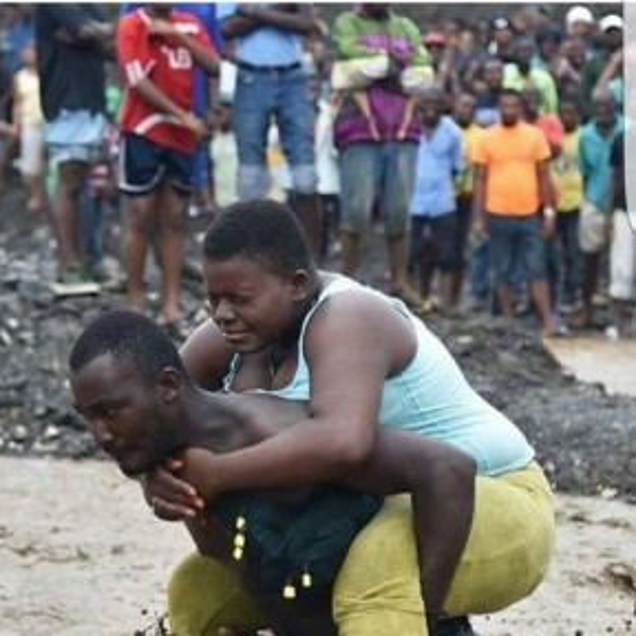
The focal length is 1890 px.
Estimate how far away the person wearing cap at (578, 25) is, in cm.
1557.8
